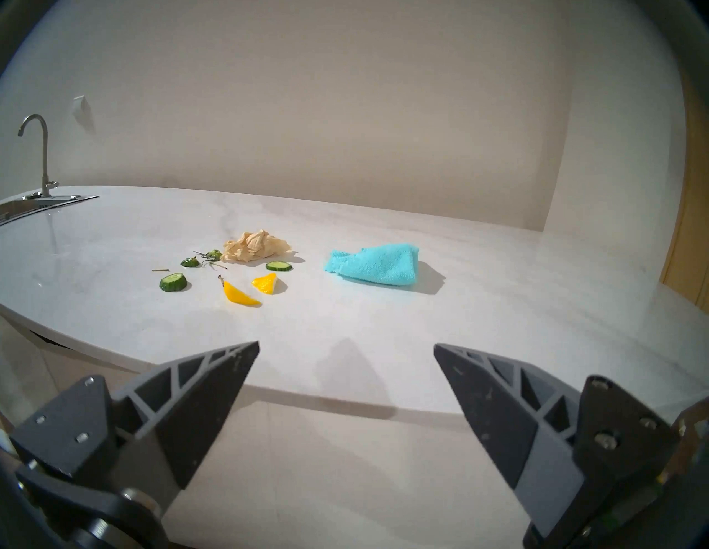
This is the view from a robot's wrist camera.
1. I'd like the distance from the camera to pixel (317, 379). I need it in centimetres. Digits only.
16.0
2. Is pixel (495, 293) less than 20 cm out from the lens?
no
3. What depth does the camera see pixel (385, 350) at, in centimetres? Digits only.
19.3
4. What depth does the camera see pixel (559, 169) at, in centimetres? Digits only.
100.6
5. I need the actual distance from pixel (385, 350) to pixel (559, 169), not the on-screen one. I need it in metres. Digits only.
1.273
